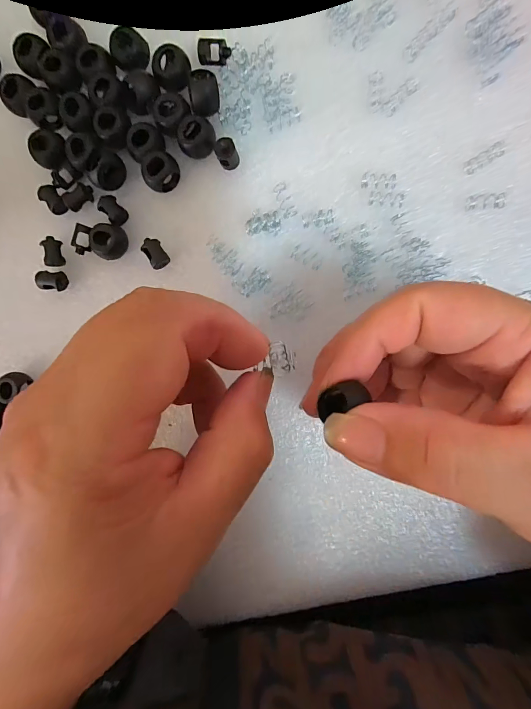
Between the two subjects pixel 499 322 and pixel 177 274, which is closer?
pixel 499 322

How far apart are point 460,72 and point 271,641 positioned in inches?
10.95

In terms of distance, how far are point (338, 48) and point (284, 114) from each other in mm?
36

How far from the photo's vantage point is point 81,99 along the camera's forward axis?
0.171 metres

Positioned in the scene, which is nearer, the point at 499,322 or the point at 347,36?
the point at 499,322

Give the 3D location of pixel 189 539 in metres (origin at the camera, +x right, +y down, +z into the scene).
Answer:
(-0.021, 0.053, 0.101)

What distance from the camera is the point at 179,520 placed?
0.318 ft

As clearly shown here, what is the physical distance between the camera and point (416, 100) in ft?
0.526

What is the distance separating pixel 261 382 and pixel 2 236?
0.727ft

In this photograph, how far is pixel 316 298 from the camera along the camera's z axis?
0.172 meters

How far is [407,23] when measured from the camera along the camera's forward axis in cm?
15.8

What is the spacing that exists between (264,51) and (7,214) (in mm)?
188

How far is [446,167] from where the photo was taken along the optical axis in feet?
0.529

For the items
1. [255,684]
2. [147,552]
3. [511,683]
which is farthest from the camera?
[255,684]

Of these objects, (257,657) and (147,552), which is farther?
(257,657)

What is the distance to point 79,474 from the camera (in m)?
0.079

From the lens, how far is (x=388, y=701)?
14.2cm

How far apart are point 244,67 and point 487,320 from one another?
160 millimetres

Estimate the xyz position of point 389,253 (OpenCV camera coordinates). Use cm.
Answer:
(5.8, -4.7, 16.7)

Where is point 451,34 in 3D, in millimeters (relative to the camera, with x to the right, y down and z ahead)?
(82, -140, 156)

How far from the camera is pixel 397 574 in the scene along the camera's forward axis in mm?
180

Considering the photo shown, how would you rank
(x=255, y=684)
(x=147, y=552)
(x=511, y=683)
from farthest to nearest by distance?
(x=255, y=684) → (x=511, y=683) → (x=147, y=552)
